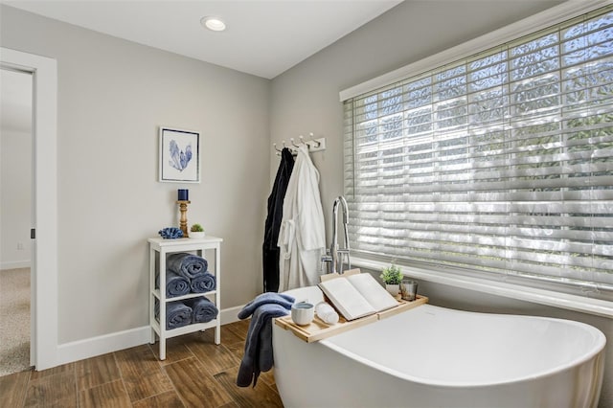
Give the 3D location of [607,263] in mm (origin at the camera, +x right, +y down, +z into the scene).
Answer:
(1228, 244, 1302)

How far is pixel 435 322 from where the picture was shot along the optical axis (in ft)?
5.46

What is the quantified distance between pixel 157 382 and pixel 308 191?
5.47ft

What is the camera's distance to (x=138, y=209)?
8.52 ft

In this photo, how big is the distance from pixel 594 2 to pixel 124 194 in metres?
3.00

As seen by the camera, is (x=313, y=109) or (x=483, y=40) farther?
(x=313, y=109)

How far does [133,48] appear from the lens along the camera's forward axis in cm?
257

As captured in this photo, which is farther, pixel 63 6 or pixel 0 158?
pixel 0 158

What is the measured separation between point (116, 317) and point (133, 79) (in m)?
1.90

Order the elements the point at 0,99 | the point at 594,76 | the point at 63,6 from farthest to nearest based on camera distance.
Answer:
the point at 0,99 → the point at 63,6 → the point at 594,76

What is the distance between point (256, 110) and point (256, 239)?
52.1 inches

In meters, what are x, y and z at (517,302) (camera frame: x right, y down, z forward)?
(1.01, 0.47, 1.53)

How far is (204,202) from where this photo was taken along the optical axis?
2924mm

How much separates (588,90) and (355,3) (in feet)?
4.61

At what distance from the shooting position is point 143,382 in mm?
2047

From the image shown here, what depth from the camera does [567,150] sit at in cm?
140

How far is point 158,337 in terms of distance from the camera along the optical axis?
8.81 ft

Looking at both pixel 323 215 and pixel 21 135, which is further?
pixel 21 135

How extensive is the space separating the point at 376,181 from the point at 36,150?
7.70 ft

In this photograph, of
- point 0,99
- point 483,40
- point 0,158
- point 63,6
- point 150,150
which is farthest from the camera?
point 0,158

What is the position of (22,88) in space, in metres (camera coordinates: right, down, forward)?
(-3.17, -1.29, 3.57)

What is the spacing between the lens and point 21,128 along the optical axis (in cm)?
551

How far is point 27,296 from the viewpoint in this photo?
391 cm
